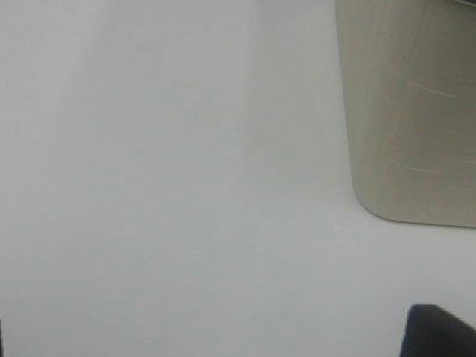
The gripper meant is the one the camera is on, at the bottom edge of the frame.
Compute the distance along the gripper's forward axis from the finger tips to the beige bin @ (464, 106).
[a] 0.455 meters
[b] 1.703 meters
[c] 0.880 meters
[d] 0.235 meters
[d]
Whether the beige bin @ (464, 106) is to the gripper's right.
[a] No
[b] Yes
[b]
